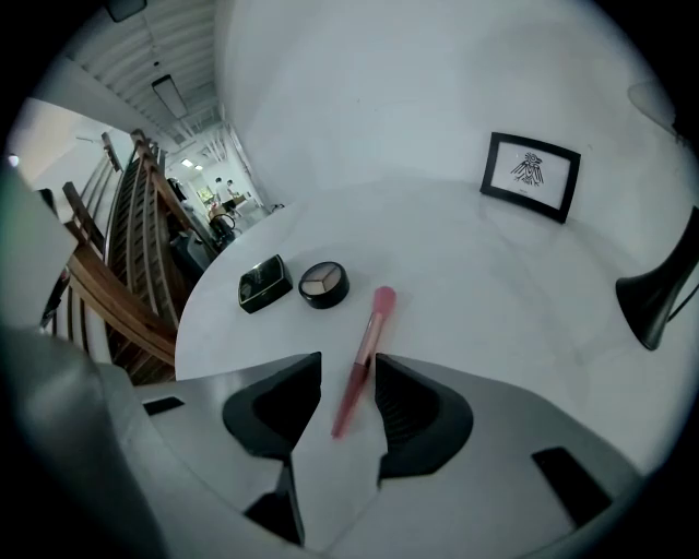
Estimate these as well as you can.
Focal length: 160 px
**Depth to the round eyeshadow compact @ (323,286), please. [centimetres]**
approx. 15.3 cm

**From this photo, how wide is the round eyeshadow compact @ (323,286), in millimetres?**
approx. 48 mm

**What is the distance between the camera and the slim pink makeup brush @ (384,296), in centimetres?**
approx. 13.9 cm

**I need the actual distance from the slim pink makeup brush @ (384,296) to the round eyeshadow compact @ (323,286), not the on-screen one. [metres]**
approx. 0.057 m

